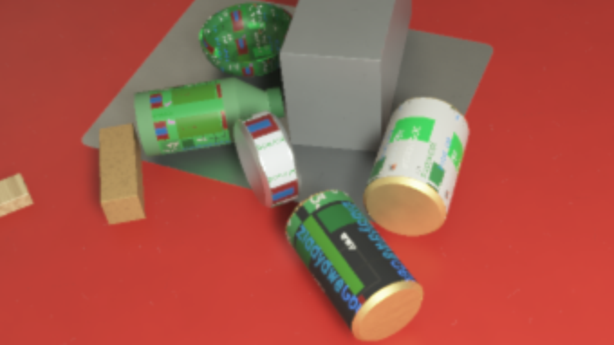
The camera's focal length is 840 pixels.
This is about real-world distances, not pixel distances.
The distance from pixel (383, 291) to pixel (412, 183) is 0.109 m.
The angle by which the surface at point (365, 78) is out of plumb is 0°.
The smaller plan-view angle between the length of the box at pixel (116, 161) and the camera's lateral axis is 80°.
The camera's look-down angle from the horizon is 46°.
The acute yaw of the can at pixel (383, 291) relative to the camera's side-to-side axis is 62°.
